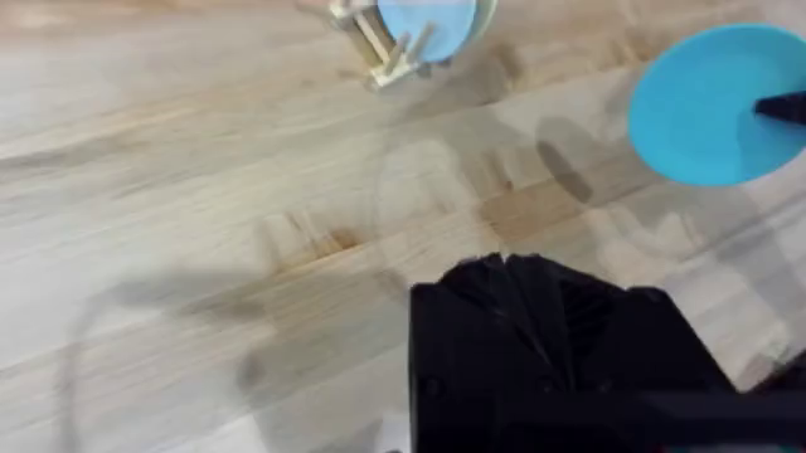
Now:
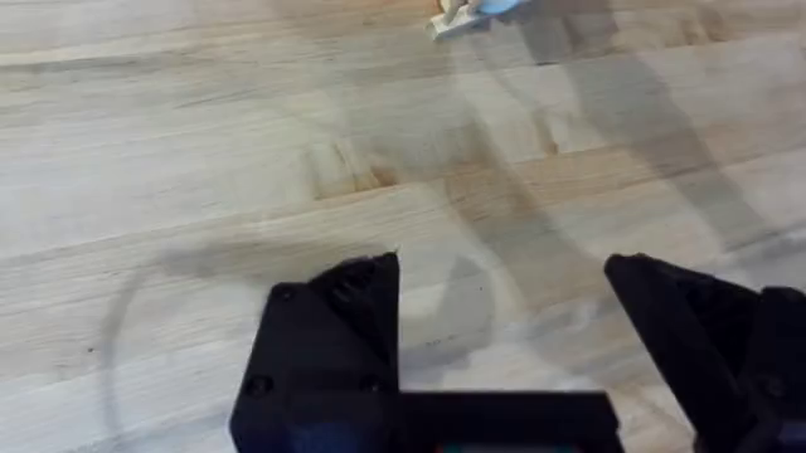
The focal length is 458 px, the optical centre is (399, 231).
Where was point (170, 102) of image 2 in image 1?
[107, 193]
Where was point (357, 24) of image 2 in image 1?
[297, 86]
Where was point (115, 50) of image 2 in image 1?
[38, 146]
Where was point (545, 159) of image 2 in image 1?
[502, 197]
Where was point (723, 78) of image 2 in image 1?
hidden
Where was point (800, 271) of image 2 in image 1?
[749, 268]
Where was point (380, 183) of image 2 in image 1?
[341, 245]
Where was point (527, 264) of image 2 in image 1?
hidden
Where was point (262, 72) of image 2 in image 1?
[203, 148]
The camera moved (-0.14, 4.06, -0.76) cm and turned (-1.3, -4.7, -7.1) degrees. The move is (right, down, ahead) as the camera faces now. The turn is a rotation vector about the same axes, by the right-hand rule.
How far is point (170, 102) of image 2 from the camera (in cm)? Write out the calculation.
Same point in image 1: (107, 193)
Lens distortion: small
With the camera's turn undone = (107, 193) rotated by (1.3, 4.7, 7.1) degrees = (164, 153)
Parallax in y = 153 - 102 = 51 px
Pixels from centre = 153 - 231 = -78 px
Depth = (focal length · move down - pixels from centre · move ahead) / parallax = (458 · 4.06 - (-78) · (-0.76)) / 51 = (1859.48 - 59.28) / 51 = 1800.2 / 51 = 35.3 cm
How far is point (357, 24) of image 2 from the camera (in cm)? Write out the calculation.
Same point in image 1: (297, 86)
Lens distortion: small
With the camera's turn undone = (297, 86) rotated by (1.3, 4.7, 7.1) degrees = (354, 67)
Parallax in y = 67 - 24 = 43 px
Pixels from centre = 67 - 231 = -164 px
Depth = (focal length · move down - pixels from centre · move ahead) / parallax = (458 · 4.06 - (-164) · (-0.76)) / 43 = (1859.48 - 124.64) / 43 = 1734.84 / 43 = 40.3 cm
